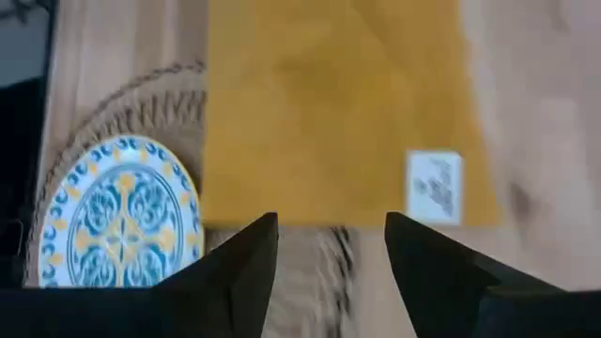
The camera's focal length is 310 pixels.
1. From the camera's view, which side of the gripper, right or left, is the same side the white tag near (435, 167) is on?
Right.
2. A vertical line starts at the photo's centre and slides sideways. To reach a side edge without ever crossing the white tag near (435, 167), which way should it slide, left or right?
Left.
